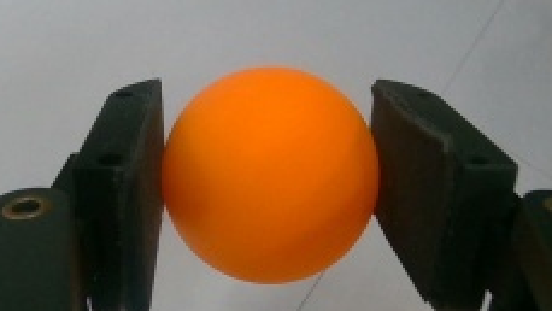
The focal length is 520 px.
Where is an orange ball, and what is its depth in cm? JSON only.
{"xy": [271, 162], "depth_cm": 8.9}
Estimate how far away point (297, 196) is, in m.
0.09
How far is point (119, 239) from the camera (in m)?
0.08
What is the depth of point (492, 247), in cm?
8.2
